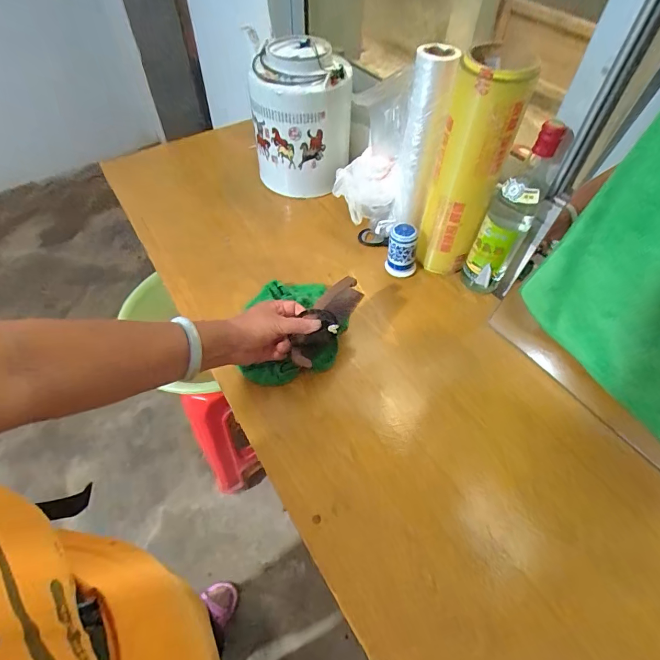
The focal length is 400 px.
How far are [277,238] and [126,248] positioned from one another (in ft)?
5.050

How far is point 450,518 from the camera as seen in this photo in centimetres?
46.2

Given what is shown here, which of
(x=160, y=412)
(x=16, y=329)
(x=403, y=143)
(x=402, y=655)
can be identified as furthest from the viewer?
(x=160, y=412)

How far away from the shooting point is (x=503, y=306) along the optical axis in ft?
2.057

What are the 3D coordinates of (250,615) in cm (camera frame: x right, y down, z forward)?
(-22.7, 81.3, 114.5)

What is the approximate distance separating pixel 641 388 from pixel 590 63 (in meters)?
0.367

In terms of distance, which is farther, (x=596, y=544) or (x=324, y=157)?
(x=324, y=157)

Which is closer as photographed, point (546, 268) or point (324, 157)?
point (546, 268)

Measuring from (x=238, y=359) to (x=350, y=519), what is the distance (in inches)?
9.26

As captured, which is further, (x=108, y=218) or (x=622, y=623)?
(x=108, y=218)

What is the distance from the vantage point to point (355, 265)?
0.701 m

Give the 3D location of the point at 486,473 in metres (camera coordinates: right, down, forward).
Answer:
(0.188, 0.173, 0.486)

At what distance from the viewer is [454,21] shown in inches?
87.54

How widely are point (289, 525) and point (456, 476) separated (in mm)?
911

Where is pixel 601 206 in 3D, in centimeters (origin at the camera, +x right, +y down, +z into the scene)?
(29.8, -13.5, 44.2)

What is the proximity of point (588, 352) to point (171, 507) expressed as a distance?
1.223m

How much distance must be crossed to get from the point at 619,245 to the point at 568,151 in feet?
0.478

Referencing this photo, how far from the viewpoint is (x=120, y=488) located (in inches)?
50.16

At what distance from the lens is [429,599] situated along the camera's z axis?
0.419 meters

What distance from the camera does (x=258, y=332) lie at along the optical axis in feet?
1.680

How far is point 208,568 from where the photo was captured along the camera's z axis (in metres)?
1.188

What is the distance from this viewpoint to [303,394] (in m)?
0.557

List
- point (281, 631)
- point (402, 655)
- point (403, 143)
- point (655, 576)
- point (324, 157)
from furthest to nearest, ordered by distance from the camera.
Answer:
1. point (281, 631)
2. point (324, 157)
3. point (403, 143)
4. point (655, 576)
5. point (402, 655)
